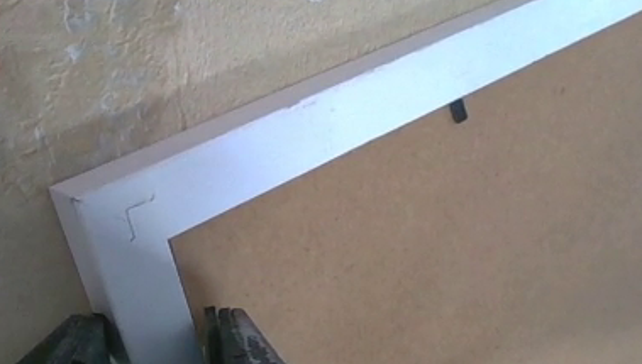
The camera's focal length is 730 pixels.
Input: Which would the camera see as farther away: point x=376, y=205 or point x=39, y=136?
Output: point x=376, y=205
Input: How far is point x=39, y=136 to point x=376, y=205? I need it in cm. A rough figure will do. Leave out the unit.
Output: 8
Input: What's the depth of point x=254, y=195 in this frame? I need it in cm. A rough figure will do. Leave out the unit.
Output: 15
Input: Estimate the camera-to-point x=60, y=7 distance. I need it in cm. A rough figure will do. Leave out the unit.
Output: 13
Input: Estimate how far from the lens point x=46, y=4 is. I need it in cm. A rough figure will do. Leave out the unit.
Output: 13
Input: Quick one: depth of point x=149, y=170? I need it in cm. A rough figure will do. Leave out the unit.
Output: 13
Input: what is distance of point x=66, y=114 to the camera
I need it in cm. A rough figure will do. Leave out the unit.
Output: 14
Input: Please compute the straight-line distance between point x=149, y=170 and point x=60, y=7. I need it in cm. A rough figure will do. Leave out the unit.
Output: 4
